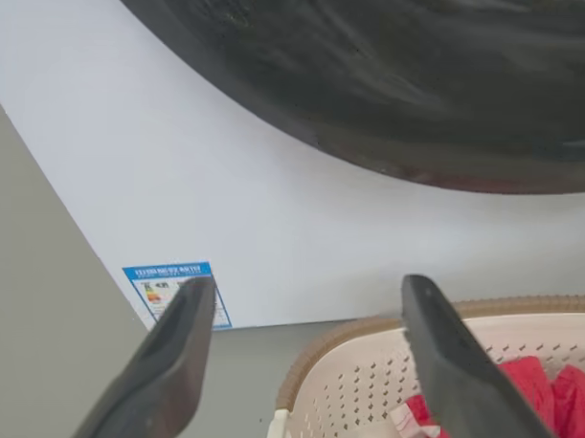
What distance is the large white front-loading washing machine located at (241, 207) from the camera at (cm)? The large white front-loading washing machine located at (241, 207) appears at a camera distance of 34.6 cm.
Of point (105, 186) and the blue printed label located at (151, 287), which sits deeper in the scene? Of point (105, 186) and the blue printed label located at (151, 287), the one sitting further away is the blue printed label located at (151, 287).
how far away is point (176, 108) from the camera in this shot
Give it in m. Point (176, 108) appears at a camera distance of 0.279 m.
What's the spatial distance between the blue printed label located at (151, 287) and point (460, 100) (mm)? Taking depth into account, the blue printed label located at (151, 287) and point (460, 100) are 315 mm apart.
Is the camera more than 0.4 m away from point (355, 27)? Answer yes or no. No.
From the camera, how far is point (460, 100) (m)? Along the camera's viewing axis, point (460, 100) is 0.244 m out.
